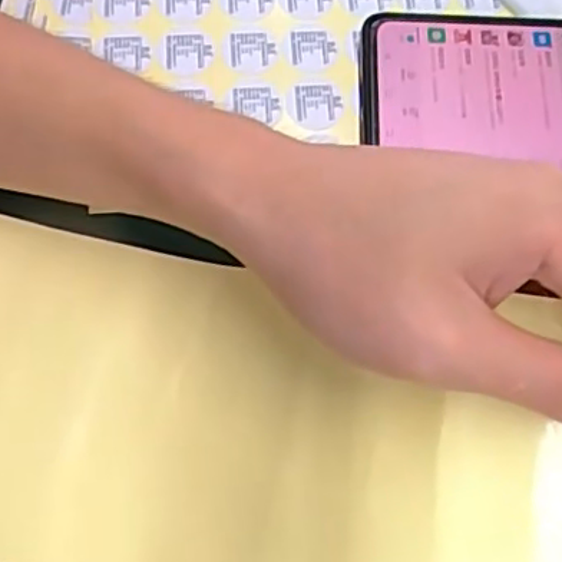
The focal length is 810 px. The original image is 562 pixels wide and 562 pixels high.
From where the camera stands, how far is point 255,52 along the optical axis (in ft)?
1.089

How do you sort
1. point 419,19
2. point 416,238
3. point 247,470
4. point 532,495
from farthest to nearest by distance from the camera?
1. point 419,19
2. point 247,470
3. point 532,495
4. point 416,238

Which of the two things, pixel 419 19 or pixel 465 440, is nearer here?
pixel 465 440

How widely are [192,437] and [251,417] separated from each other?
20mm

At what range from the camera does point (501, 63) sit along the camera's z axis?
0.320 metres

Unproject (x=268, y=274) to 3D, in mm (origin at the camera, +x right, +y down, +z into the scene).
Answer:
(-3, -2, 226)

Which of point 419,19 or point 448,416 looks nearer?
point 448,416

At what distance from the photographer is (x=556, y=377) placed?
207 millimetres

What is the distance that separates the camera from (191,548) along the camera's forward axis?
26.0cm

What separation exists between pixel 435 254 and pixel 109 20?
19.6cm

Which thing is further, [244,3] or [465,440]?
[244,3]

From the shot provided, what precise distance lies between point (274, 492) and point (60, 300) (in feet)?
0.323

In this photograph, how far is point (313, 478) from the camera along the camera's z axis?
25.4 centimetres

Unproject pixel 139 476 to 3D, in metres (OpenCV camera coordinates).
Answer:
(-0.044, 0.061, 0.266)

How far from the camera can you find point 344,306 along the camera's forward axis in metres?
0.214

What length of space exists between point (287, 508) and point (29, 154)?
0.441 feet

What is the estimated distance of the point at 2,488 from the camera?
0.879ft

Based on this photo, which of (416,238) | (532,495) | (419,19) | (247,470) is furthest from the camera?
(419,19)

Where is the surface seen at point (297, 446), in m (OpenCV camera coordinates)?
(0.005, 0.051, 0.258)

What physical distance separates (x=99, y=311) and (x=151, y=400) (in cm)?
3.7

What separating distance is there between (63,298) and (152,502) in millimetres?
75

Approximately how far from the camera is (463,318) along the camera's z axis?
20.4 centimetres

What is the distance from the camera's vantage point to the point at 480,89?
0.317 meters
